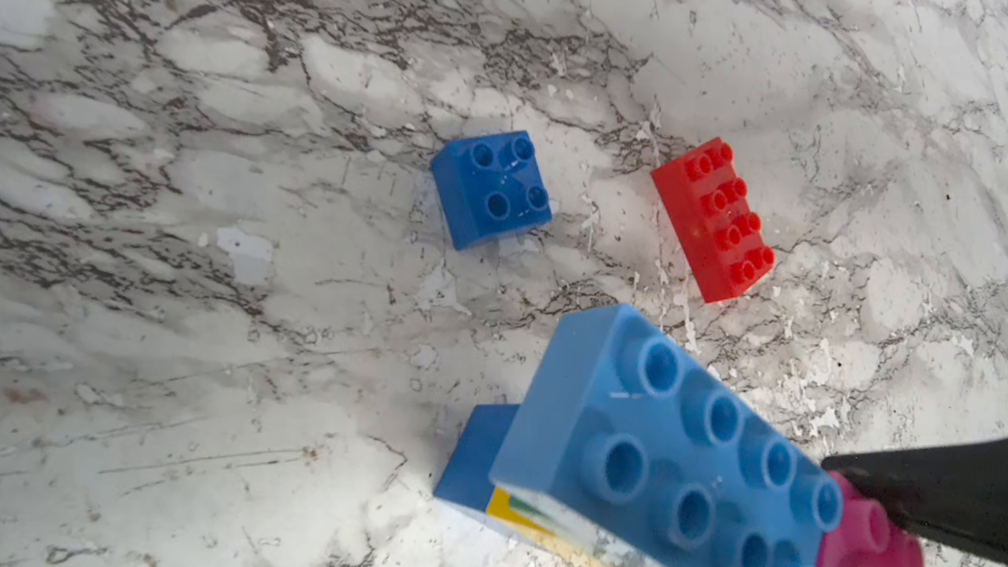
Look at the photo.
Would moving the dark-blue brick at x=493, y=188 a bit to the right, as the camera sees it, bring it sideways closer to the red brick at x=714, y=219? yes
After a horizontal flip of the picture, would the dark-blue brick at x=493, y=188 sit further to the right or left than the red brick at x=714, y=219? right
